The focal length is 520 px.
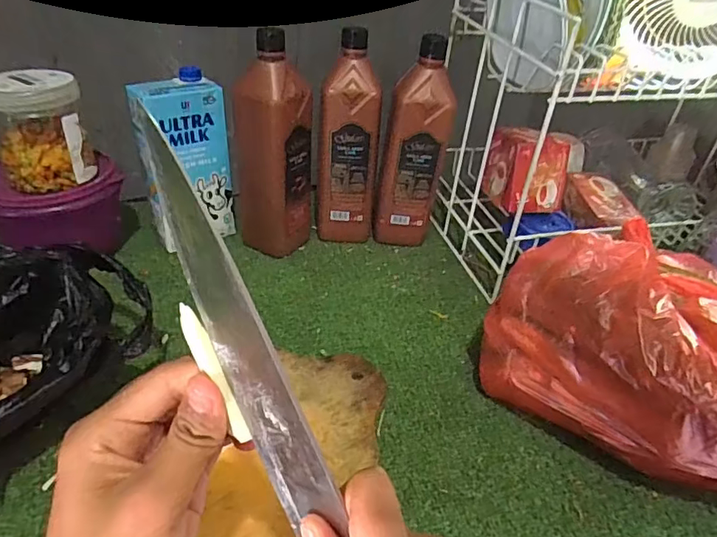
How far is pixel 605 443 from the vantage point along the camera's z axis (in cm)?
43.7

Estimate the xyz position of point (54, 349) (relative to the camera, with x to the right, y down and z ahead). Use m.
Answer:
(-0.259, 0.069, 0.443)

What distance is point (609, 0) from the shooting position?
51.1cm

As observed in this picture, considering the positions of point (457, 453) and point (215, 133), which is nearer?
point (457, 453)

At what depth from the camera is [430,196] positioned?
2.223ft

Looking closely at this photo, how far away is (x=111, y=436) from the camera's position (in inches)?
8.13

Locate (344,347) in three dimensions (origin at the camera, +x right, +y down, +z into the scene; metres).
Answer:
(-0.015, 0.084, 0.554)

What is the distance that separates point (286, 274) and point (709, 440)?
1.484ft

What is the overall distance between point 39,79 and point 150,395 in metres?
0.457

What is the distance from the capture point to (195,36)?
1.247 m

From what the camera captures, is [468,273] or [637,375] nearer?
[637,375]

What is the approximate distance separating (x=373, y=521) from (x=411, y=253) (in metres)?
0.545

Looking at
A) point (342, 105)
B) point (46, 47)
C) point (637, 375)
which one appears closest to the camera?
point (637, 375)

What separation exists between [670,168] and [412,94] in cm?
52.8

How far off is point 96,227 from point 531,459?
0.535m

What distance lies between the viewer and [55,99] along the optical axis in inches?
20.68

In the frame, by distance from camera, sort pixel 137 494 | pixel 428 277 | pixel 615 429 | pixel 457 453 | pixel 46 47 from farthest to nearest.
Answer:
pixel 46 47 > pixel 428 277 > pixel 457 453 > pixel 615 429 > pixel 137 494

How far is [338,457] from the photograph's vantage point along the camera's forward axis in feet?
1.393

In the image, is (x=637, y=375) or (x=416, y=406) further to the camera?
(x=416, y=406)

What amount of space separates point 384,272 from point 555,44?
1.052ft

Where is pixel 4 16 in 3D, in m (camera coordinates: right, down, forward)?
(-0.727, -0.518, 1.069)

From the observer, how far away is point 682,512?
17.10 inches

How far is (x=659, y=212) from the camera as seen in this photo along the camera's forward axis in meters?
0.689
